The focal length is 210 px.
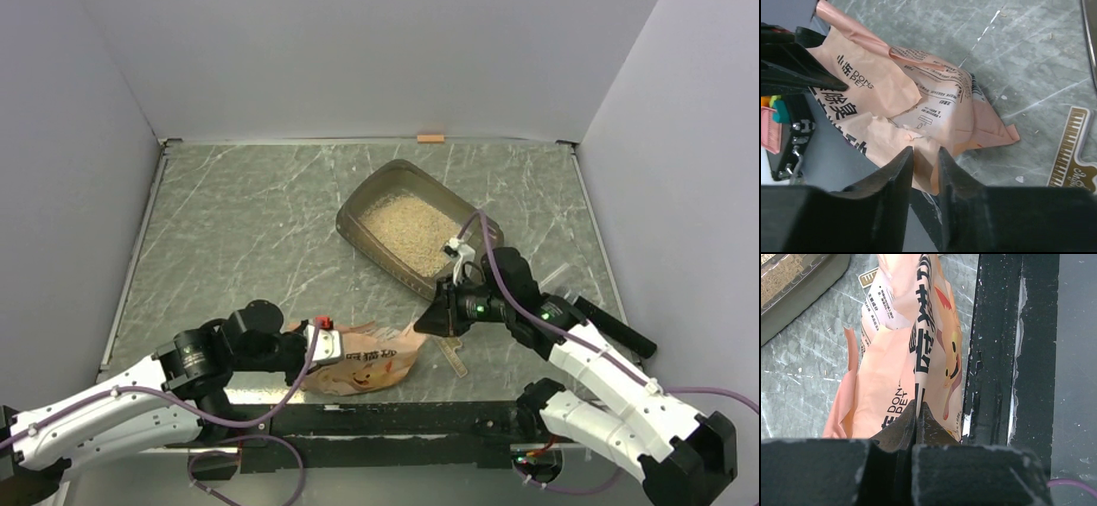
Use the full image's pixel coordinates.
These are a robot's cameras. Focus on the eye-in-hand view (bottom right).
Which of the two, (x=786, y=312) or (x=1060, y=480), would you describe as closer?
(x=1060, y=480)

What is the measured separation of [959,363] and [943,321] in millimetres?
47

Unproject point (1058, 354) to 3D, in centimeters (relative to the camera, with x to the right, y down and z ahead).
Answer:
(17.9, -3.7, 28.1)

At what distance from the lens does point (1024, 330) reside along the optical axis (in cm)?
28.9

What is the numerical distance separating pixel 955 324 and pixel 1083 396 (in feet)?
0.698

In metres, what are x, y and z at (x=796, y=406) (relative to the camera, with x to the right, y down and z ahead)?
(-0.202, 0.039, 0.310)

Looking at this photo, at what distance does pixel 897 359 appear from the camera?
0.586 ft

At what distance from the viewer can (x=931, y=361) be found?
0.143m

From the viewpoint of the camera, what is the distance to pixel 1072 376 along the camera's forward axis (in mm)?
275

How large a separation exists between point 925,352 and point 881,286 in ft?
0.378

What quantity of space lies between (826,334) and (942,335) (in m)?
0.237

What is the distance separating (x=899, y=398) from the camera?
162 millimetres

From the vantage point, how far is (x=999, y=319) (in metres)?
0.298

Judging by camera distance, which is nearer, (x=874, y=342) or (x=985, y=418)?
(x=874, y=342)

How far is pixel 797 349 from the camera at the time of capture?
0.323 metres

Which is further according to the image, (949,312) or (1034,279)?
(1034,279)

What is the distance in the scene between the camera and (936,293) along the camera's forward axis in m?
0.164
